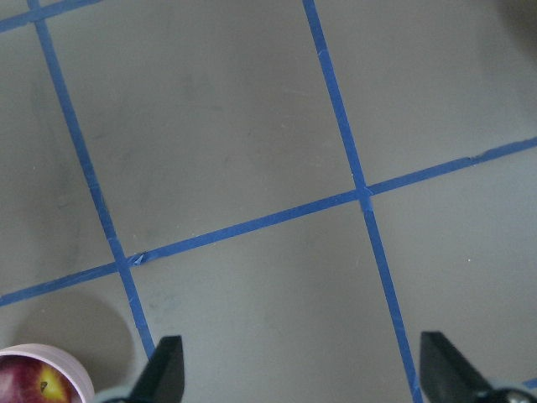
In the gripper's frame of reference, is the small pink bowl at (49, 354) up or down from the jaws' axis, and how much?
It's 9.2 cm down.
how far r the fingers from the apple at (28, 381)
It measures 29.3 cm.
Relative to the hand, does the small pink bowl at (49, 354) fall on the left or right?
It's left for the small pink bowl at (49, 354).
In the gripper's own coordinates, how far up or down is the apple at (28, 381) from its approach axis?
You'd move 11.3 cm down.
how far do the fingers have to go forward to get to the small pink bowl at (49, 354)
About 16.5 cm.
